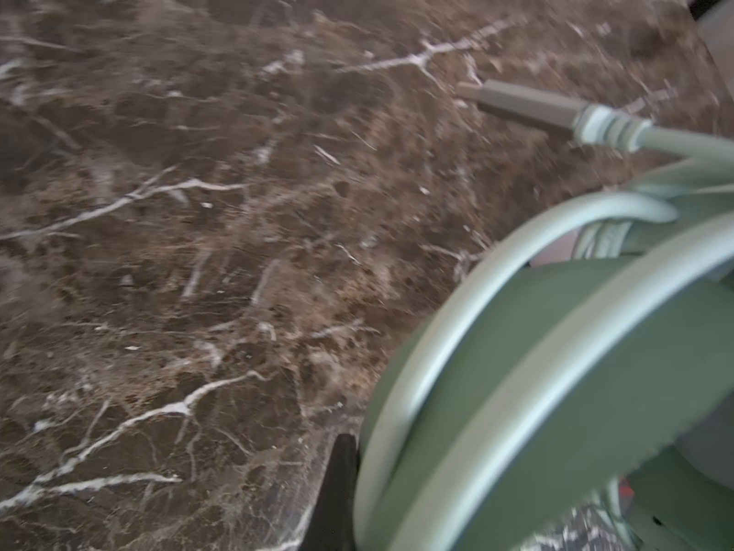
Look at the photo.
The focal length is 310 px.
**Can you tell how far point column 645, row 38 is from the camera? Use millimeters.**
454 mm

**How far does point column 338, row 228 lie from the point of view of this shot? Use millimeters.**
290 mm

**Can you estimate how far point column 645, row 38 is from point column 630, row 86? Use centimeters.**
9.6 cm

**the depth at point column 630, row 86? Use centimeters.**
42.6 cm

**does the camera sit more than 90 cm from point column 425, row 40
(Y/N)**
N

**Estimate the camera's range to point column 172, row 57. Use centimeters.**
28.7 cm

